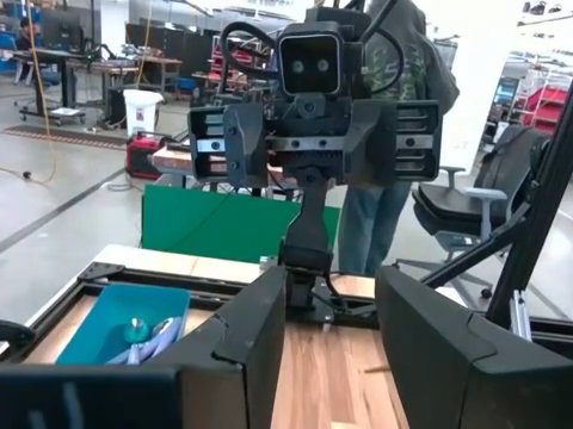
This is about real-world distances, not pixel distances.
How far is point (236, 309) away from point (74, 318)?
0.633 meters

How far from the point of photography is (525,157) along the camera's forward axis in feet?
6.744

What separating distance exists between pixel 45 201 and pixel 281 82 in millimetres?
3491

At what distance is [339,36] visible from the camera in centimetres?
27.7

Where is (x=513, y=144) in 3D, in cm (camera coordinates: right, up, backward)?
(135.4, 41.5, -224.7)

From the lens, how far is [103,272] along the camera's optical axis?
0.711m

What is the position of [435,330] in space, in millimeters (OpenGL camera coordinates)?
(27, -21, -69)

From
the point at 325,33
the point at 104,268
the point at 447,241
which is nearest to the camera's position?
the point at 325,33

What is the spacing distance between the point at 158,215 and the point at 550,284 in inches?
109.89

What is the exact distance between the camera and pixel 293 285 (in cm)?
66.0

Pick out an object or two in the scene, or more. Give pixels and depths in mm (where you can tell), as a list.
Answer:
- standing person (363, 224)
- blue bin (135, 328): 587 mm

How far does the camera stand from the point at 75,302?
64.0 centimetres

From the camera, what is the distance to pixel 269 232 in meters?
1.671

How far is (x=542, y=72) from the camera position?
4.749 m

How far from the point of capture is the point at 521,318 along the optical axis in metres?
0.631

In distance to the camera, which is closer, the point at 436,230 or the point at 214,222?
the point at 214,222

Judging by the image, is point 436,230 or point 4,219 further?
point 4,219

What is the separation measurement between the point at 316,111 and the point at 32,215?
3.267 meters
